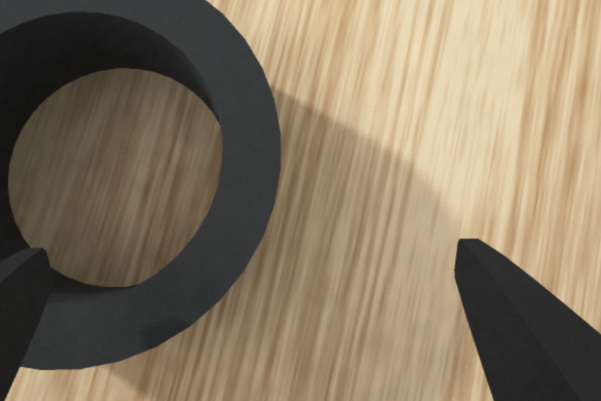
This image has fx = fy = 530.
(1) How much farther forward along the gripper's pointing direction is the roll of tape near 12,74 than the fingertips?
Solution: Looks like 6.1 cm.
(2) the move, not forward, that aims the claw at the roll of tape?
Solution: About 7.5 cm left and 2.2 cm up.
(3) Forward gap along the tool axis between gripper tips and pixel 57,133?
Solution: Around 7.6 cm forward.
(4) At what distance from the camera does pixel 563,220 appear?
Solution: Roughly 18.9 cm from the viewpoint.
(5) To center the gripper on pixel 563,220, go left or right?
Solution: Right, judging by the image.
